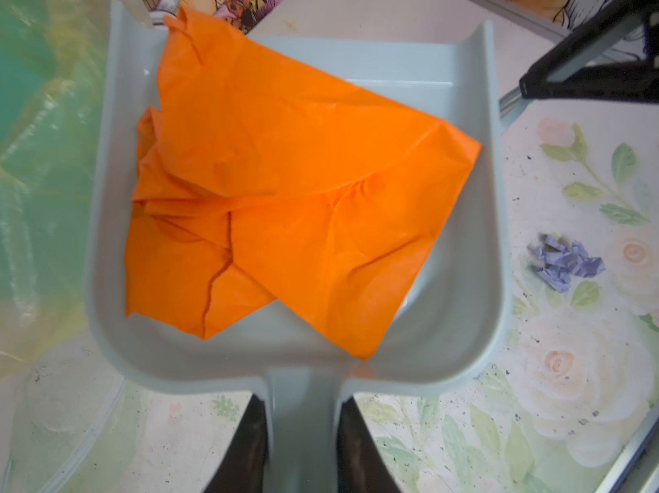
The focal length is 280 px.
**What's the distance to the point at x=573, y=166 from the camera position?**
approx. 382mm

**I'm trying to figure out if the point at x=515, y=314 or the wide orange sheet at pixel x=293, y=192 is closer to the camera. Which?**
the wide orange sheet at pixel x=293, y=192

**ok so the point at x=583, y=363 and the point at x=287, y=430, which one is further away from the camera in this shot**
the point at x=583, y=363

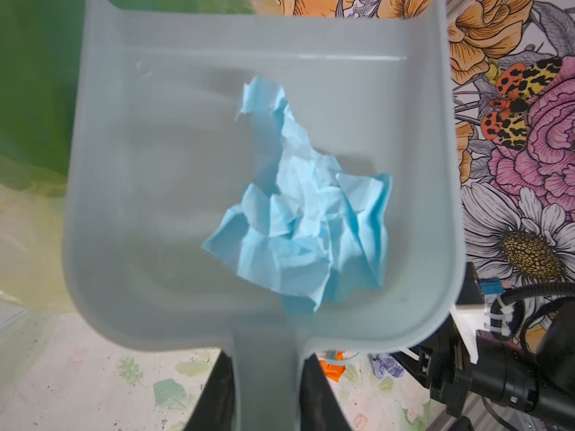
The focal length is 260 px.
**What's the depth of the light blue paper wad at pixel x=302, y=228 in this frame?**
approx. 94mm

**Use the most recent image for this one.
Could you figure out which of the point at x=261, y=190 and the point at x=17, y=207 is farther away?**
the point at x=17, y=207

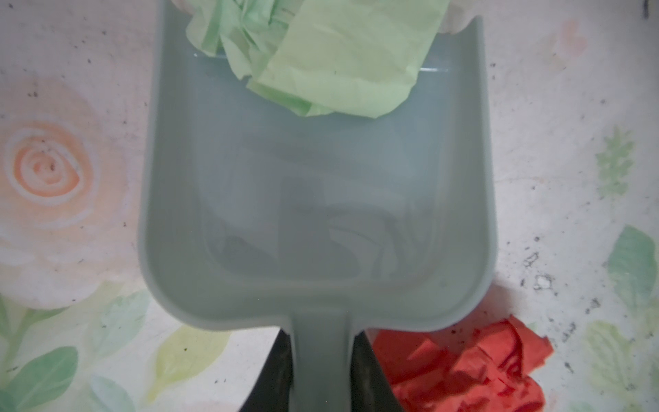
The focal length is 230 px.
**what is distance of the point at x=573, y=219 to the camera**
approx. 125mm

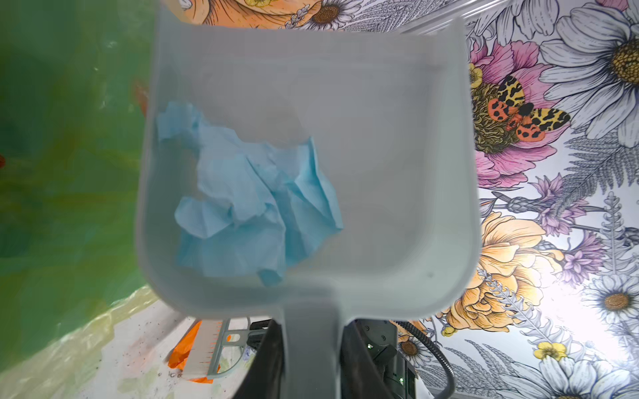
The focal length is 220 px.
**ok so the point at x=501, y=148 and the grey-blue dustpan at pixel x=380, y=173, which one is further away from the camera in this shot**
the point at x=501, y=148

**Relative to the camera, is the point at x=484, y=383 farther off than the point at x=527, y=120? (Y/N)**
Y

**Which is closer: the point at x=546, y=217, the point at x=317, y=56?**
the point at x=317, y=56

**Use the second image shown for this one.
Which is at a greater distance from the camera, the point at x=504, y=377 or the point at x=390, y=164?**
the point at x=504, y=377

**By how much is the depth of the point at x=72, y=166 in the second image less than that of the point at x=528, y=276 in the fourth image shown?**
510mm

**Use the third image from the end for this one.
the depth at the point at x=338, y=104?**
approx. 101mm

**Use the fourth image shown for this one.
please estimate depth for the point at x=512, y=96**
approx. 523mm

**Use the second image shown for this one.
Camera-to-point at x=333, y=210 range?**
approx. 97mm

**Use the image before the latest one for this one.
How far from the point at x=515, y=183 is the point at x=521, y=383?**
approx. 89mm

